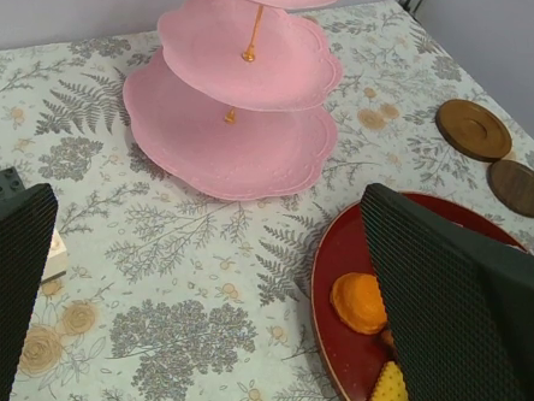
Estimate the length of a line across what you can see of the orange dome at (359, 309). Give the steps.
True size ≈ 5.8 cm
Endpoints: (348, 273), (367, 334)
Size in pixels = √((367 - 348)² + (334 - 273)²) = 64 px
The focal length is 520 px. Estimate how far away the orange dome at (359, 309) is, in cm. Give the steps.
Depth = focal length × true size / size in pixels = 520 × 5.8 / 64 = 47.1 cm
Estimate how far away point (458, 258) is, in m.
0.092
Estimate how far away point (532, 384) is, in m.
0.072
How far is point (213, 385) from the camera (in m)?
0.438
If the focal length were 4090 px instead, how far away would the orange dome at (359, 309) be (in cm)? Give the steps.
Depth = focal length × true size / size in pixels = 4090 × 5.8 / 64 = 370.7 cm
